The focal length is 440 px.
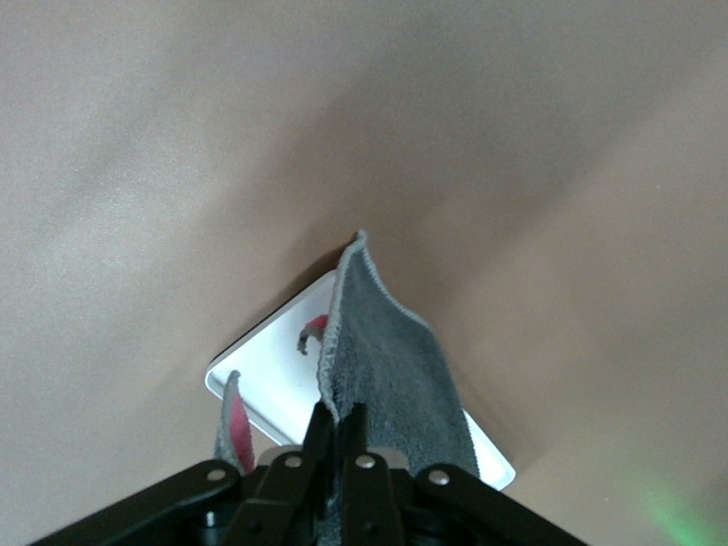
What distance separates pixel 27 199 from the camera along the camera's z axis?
7.89 inches

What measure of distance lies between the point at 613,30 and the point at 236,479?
275mm

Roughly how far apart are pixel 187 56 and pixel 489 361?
25.3cm

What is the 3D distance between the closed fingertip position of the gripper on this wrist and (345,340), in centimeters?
3.9

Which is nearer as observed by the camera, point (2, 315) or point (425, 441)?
point (425, 441)

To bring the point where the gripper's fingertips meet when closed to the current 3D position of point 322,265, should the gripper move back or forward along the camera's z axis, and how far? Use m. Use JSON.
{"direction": "forward", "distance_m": 0.083}

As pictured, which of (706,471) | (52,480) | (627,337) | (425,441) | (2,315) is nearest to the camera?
(425,441)

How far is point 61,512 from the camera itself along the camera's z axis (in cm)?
27.1

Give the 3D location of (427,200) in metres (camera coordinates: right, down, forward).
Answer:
(0.033, -0.043, 0.247)

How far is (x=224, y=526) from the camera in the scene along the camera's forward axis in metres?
0.108

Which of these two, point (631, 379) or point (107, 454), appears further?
point (631, 379)

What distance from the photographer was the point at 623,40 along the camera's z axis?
237 mm

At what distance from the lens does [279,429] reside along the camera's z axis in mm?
279

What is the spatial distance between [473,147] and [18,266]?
238mm

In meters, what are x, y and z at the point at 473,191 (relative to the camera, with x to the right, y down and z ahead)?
(0.061, -0.049, 0.252)

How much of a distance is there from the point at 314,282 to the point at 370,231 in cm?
4.3

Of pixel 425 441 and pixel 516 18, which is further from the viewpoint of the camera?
pixel 516 18

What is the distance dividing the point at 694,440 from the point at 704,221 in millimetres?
226

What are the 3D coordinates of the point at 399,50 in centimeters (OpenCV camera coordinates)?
(1.6, -11.0, 21.3)

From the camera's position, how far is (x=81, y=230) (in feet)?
0.691

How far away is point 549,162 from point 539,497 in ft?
0.958

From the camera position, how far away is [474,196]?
0.253 metres

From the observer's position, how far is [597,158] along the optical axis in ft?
0.861

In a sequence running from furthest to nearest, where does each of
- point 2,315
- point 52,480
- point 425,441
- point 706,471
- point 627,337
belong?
point 706,471 → point 627,337 → point 52,480 → point 2,315 → point 425,441

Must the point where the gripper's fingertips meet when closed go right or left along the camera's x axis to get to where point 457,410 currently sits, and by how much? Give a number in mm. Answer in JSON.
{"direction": "right", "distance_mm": 57}

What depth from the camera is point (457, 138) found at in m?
0.237

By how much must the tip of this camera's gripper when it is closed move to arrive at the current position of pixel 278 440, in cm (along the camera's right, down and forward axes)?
(-4.7, 4.2, 11.8)
